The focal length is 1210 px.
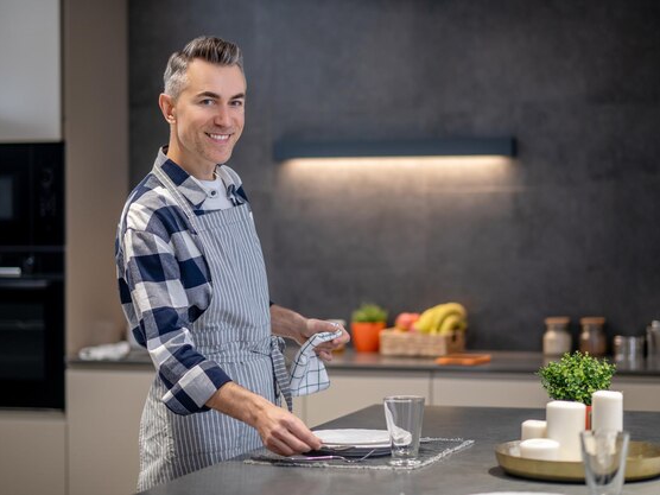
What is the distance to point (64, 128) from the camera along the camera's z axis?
4.54 meters

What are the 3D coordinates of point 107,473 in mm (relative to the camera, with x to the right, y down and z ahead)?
(-826, 837, 4480)

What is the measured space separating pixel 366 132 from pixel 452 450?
9.23 ft

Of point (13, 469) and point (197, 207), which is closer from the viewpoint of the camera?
point (197, 207)

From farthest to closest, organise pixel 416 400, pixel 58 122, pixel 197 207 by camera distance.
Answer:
pixel 58 122 > pixel 197 207 > pixel 416 400

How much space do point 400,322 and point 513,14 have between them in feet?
4.19

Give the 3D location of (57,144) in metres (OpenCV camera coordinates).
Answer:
(-1.03, -0.39, 4.56)

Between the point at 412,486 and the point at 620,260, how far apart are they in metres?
2.98

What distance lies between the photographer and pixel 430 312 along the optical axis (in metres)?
4.59

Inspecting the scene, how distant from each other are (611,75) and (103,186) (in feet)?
6.70

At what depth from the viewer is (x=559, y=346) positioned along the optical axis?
14.9 feet

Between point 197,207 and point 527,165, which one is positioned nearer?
point 197,207

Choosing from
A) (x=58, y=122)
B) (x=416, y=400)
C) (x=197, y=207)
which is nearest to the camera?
(x=416, y=400)

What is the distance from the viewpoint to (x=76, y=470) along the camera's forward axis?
450 centimetres

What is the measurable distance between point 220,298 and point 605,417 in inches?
33.1

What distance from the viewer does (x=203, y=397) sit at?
2.13 meters

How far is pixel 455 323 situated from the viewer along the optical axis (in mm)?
4559

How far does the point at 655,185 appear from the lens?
459 centimetres

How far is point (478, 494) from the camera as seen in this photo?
5.71 ft

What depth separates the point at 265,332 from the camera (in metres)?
2.56

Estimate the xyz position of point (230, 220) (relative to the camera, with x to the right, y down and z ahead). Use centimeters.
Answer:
(-21, -6, 251)

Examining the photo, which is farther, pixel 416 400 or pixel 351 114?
pixel 351 114

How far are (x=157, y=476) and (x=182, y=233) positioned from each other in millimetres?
494
